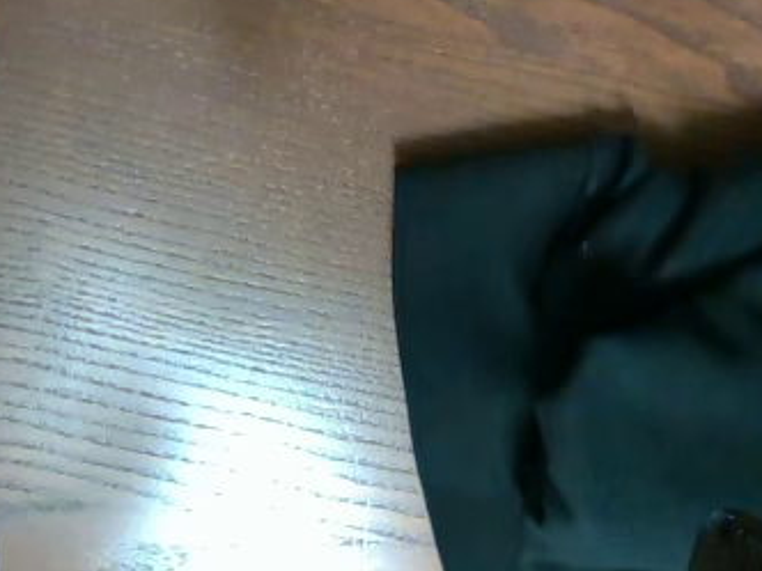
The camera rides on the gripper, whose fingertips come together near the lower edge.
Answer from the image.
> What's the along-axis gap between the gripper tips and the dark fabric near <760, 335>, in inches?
~4.8 in
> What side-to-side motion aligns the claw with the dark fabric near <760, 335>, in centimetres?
right: 12.5 cm
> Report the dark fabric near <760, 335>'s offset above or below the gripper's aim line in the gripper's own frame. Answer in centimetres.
down: 3.8 cm
